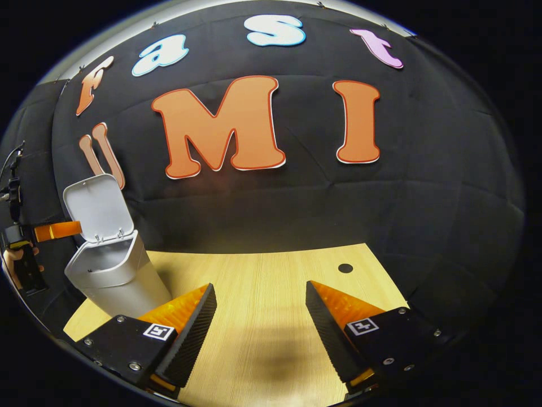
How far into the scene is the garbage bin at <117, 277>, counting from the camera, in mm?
234 millimeters
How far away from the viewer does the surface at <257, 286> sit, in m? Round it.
0.53 meters
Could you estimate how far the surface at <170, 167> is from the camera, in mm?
490 millimeters
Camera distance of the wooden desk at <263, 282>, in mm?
546 millimeters
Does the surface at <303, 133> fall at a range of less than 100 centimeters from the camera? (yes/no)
yes
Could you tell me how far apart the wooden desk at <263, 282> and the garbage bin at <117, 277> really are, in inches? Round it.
17 inches
